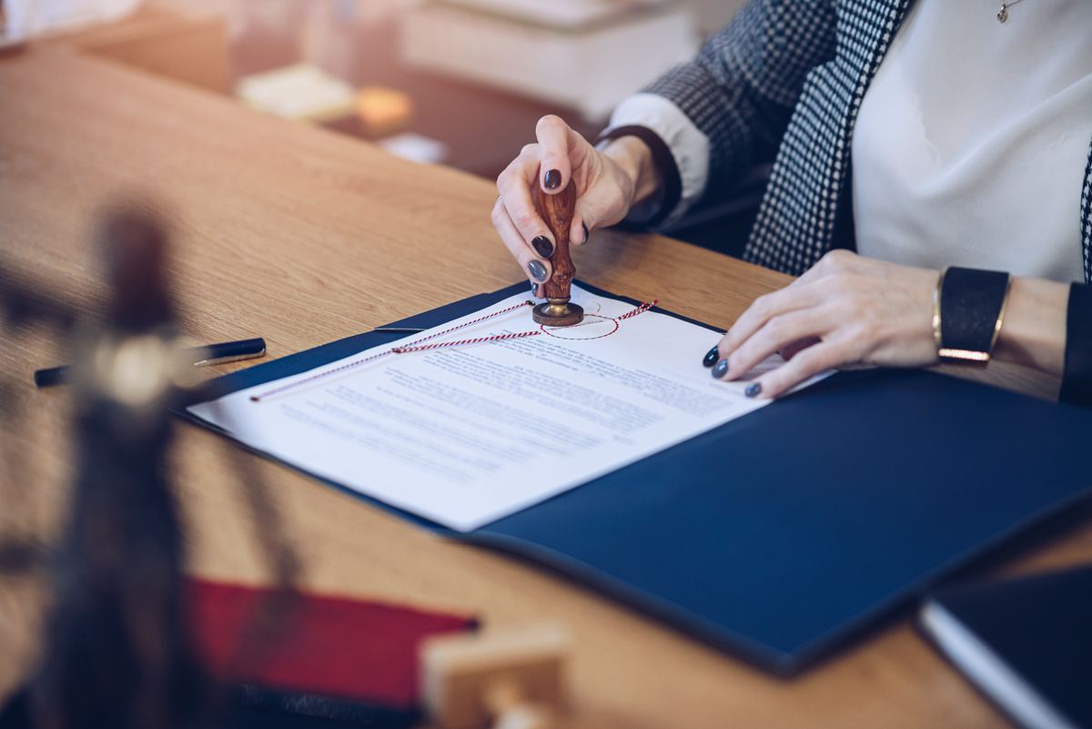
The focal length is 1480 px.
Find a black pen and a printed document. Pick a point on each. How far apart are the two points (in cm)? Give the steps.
Black pen: pixel (196, 352), depth ≈ 84.1 cm
Printed document: pixel (491, 409), depth ≈ 79.1 cm
Difference across the image ≈ 17.2 cm
Depth difference = 84.1 - 79.1 = 5.0 cm
Straight-line distance = sqrt(difference across the image^2 + depth difference^2) = sqrt(17.2^2 + 5.0^2) = 17.9 cm
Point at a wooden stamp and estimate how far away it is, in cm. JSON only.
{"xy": [558, 259], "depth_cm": 91.2}
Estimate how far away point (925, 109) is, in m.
1.05
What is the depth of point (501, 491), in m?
0.72
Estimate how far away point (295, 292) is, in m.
0.95
